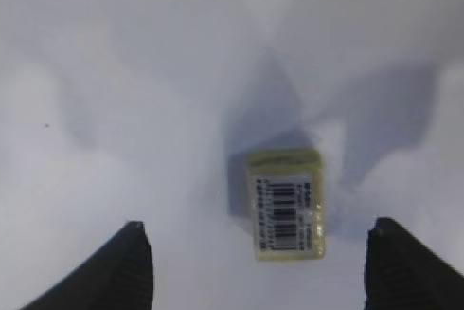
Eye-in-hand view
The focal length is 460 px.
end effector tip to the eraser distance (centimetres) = 1.8
